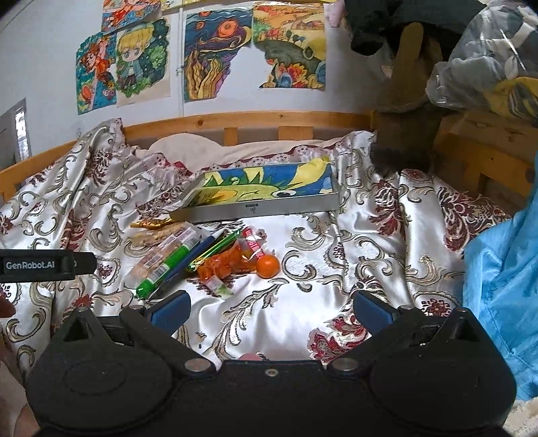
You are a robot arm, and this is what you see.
[request] Ignore everything else; how wide is the tangerine (centimetres)?
[reply] 3.3
